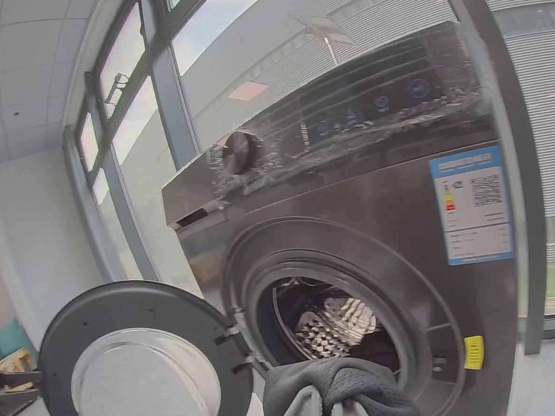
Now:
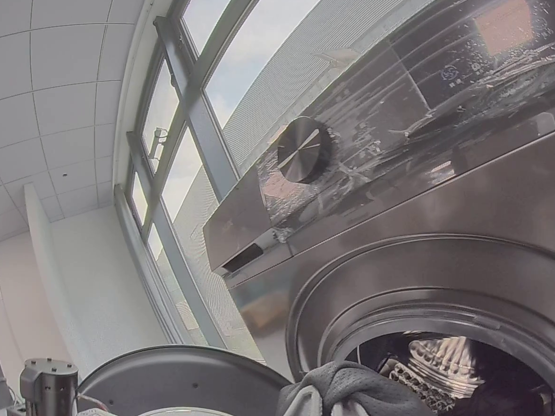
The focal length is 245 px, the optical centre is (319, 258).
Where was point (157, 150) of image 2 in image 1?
[114, 95]
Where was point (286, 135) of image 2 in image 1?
[229, 141]
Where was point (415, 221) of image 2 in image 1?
[298, 208]
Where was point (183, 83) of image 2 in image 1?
[152, 32]
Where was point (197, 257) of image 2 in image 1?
[143, 205]
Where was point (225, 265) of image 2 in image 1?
[178, 221]
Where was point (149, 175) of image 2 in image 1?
[103, 119]
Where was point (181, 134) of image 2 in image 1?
[141, 82]
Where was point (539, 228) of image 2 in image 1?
[363, 223]
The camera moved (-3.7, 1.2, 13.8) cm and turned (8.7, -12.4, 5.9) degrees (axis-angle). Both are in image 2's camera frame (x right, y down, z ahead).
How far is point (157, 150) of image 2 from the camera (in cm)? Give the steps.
Same point in image 1: (114, 95)
Lens distortion: too large to triangulate
Depth by eye ≈ 199.1 cm
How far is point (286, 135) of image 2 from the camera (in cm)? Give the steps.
Same point in image 1: (229, 141)
Lens distortion: too large to triangulate
Depth by eye ≈ 21.7 cm
